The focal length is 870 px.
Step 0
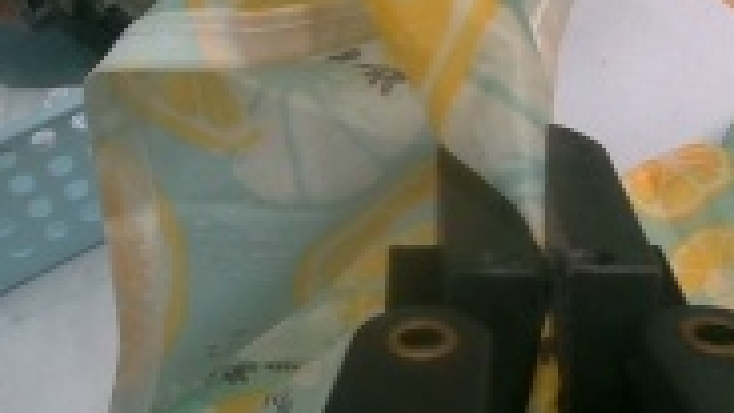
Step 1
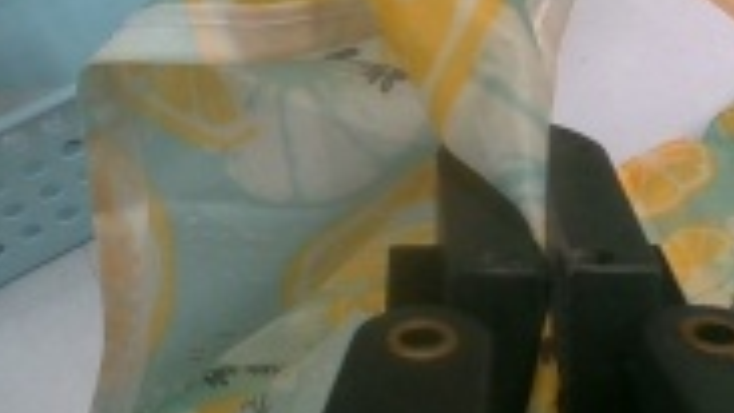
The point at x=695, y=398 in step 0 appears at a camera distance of six centimetres.
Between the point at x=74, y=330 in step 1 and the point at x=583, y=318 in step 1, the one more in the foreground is the point at x=583, y=318 in step 1.
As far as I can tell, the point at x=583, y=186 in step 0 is nine centimetres from the camera.
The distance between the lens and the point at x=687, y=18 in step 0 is forty centimetres.
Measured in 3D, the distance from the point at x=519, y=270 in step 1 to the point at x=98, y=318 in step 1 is twenty-nine centimetres.
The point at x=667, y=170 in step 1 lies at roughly thirty-two centimetres from the camera.
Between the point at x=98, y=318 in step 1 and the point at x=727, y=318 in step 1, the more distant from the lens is the point at x=98, y=318 in step 1.
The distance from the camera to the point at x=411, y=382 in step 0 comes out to seven centimetres.
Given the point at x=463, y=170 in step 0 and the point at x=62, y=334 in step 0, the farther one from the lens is the point at x=62, y=334 in step 0.
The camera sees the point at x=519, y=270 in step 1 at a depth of eight centimetres.
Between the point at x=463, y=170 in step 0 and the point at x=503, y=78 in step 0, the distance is one centimetre.
